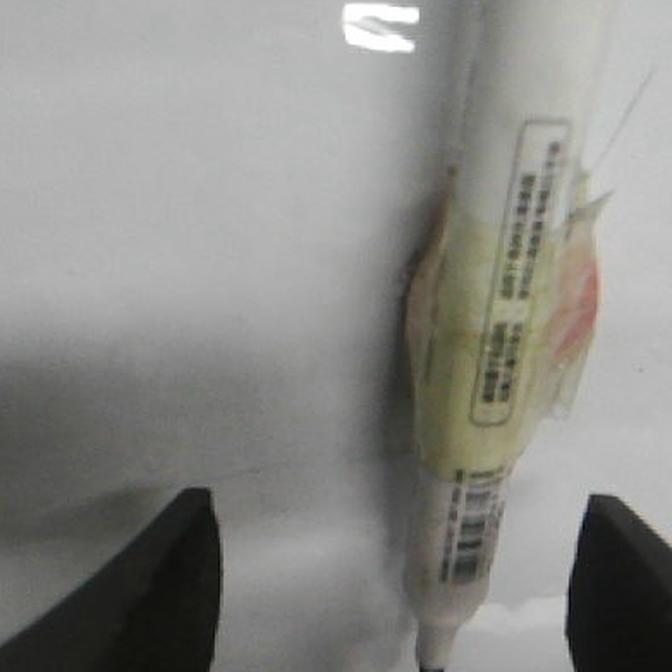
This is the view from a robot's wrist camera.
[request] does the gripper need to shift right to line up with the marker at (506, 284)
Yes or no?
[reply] Yes.
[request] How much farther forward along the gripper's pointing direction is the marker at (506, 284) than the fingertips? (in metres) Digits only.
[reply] 0.006
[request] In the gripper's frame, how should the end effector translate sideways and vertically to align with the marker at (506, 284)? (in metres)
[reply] 0.014 to the right, then 0.036 up
